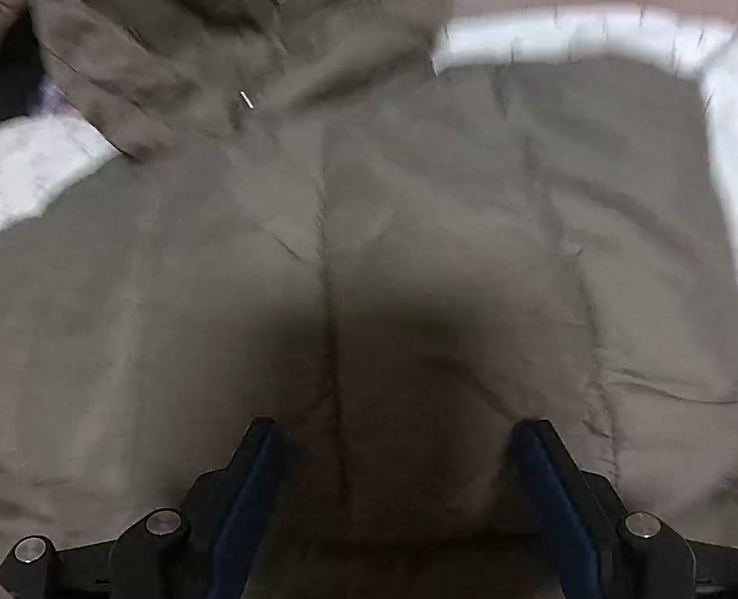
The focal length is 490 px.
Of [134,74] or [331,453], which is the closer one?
[331,453]

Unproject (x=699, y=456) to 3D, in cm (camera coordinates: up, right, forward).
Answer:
(-4.5, 9.3, 10.9)

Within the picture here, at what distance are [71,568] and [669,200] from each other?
0.620 ft

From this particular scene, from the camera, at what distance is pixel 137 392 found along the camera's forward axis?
0.153 m

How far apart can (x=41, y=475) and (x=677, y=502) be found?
0.225 m

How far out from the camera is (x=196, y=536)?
74 millimetres

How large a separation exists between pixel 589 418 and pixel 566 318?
29 mm

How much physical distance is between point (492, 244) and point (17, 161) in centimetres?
54.2

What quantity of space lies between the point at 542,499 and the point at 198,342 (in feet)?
0.377

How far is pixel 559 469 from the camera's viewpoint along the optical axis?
9.0cm

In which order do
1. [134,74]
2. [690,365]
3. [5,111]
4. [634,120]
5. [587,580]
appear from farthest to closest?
[5,111] > [134,74] > [634,120] > [690,365] > [587,580]

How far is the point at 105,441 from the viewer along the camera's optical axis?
0.492 ft

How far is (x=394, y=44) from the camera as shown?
25.7 cm

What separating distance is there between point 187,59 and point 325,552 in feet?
0.991

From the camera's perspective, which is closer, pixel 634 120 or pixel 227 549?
pixel 227 549

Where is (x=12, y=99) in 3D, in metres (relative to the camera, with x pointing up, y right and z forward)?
(0.257, -0.468, 0.462)

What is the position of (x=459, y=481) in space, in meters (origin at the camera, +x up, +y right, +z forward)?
(-0.049, 0.024, 0.122)

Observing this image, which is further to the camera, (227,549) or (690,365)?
(690,365)

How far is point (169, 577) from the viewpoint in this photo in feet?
0.213

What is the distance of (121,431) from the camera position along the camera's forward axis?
0.489ft

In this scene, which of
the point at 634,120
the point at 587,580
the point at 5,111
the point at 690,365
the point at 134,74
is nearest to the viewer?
the point at 587,580

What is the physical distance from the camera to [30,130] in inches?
17.42

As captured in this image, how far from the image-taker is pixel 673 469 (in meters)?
0.110
